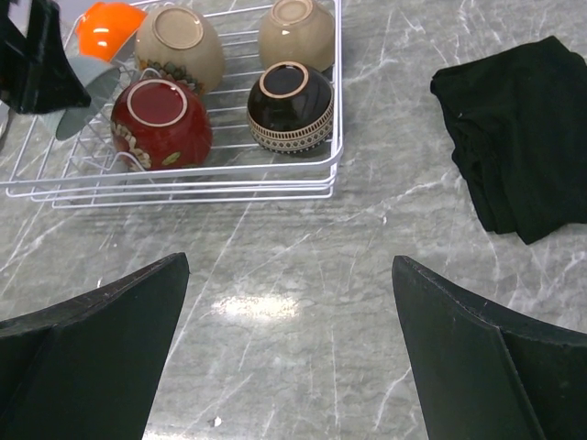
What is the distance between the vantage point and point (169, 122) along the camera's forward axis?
0.373 metres

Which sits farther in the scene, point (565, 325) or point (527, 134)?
point (527, 134)

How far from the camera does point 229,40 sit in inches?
21.74

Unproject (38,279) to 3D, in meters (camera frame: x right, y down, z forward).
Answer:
(-0.334, 0.078, 0.454)

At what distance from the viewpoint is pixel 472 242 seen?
365 mm

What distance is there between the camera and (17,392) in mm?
64

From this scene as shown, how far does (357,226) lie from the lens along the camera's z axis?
39.6 cm

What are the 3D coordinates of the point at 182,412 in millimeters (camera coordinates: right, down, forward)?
(-118, 194, 358)

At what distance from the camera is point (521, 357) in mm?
60

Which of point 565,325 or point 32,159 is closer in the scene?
point 565,325

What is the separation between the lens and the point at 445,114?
1.356ft

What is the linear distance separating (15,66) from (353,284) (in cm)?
36.4

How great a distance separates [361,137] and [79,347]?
1.311ft

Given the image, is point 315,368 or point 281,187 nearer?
point 315,368

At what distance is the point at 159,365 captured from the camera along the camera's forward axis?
0.122 m

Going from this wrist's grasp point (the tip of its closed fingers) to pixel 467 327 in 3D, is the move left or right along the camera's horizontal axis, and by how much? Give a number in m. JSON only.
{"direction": "right", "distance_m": 0.043}

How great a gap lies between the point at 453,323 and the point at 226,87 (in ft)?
1.635

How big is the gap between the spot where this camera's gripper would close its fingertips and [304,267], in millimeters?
243

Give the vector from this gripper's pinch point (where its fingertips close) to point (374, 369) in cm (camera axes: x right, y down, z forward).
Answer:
(7.5, 12.5, 18.9)

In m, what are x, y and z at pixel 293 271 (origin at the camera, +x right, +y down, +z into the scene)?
(-0.008, 0.058, 0.391)

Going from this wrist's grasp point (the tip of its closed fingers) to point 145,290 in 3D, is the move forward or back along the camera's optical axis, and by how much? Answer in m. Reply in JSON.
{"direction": "back", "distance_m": 0.037}

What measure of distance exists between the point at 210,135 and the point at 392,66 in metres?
0.253

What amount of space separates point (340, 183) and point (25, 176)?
46.8 cm

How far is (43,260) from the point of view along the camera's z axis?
46.3 centimetres

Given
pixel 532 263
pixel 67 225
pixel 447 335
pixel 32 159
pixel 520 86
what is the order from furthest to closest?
pixel 32 159
pixel 67 225
pixel 520 86
pixel 532 263
pixel 447 335

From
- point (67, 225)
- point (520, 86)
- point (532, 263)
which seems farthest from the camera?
point (67, 225)

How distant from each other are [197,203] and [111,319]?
0.368 meters
